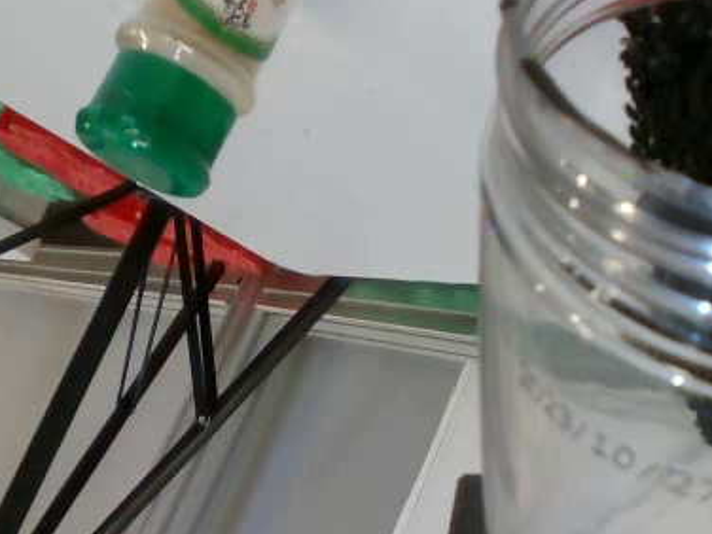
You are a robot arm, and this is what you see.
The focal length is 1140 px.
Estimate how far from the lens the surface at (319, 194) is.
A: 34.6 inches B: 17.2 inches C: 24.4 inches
C
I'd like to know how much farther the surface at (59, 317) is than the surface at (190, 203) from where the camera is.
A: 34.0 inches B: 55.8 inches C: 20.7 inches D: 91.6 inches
A
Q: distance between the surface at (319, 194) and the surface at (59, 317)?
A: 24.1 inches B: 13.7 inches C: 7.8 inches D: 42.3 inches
D
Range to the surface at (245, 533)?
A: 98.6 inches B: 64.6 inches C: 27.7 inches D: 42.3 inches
D
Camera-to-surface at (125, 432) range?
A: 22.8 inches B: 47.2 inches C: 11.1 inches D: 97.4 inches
B
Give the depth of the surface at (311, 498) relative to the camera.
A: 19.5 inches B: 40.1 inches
B
